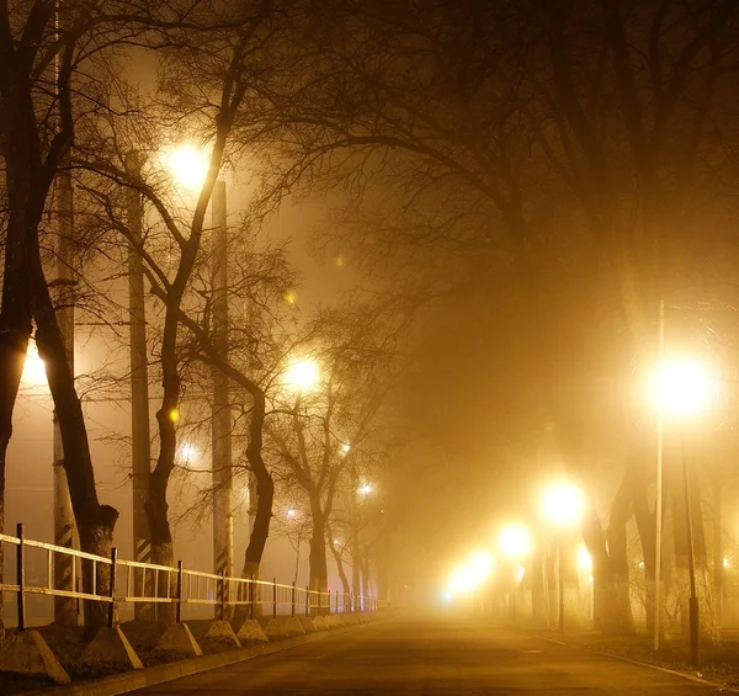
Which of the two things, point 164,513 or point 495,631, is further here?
point 495,631

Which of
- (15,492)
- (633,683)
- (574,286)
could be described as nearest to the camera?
(633,683)

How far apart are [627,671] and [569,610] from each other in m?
20.5

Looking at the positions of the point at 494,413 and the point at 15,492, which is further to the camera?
the point at 15,492

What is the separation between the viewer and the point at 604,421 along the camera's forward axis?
3744 centimetres

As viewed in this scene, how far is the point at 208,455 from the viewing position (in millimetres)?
37531

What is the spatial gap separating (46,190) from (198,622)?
775 inches

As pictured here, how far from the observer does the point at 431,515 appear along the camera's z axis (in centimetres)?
7250

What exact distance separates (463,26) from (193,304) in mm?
10623

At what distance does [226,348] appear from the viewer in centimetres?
2853

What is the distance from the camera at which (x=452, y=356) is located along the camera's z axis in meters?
35.3

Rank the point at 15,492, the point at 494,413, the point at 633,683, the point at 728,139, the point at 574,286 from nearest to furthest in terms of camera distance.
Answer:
the point at 633,683
the point at 728,139
the point at 574,286
the point at 494,413
the point at 15,492

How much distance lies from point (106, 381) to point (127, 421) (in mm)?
41445

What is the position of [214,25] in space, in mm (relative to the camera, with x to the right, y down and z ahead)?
(-2007, -4191, 15477)

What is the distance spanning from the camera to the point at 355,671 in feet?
58.1

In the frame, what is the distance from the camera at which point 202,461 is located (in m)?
39.6

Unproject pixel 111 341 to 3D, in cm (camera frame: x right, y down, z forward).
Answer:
(-549, -13, 2536)

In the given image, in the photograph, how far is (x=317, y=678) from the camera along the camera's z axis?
53.4 ft

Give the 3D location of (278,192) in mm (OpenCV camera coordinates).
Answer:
(-1750, -2999, 23031)

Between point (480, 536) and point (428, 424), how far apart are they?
112 ft

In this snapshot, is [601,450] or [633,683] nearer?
[633,683]

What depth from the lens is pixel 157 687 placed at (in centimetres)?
1472

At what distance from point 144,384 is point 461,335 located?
10.7m
